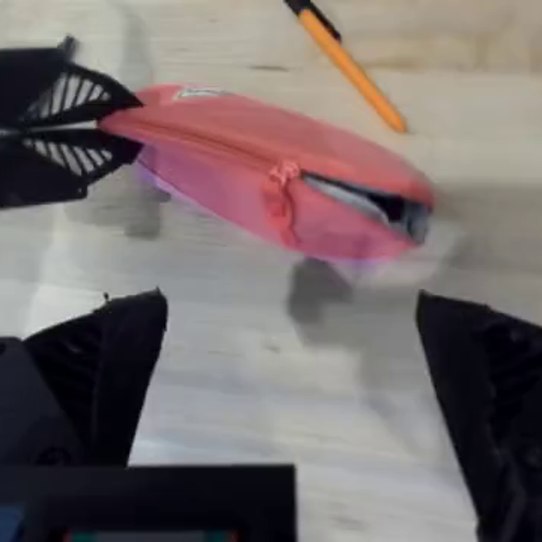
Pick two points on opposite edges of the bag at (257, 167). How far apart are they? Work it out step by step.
Actual size ~ 21.3 cm
Endpoints: (113, 114), (428, 231)
Size in pixels = sqrt((428 - 113)**2 + (231 - 114)**2) = 336 px
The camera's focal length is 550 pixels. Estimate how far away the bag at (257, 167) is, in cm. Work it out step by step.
Depth = focal length * actual size / size in pixels = 550 * 21.3 / 336 = 34.9 cm
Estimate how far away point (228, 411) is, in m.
0.430
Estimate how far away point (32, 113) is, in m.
0.315
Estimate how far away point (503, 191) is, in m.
0.378
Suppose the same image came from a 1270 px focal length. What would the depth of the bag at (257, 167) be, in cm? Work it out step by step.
Depth = focal length * actual size / size in pixels = 1270 * 21.3 / 336 = 80.5 cm
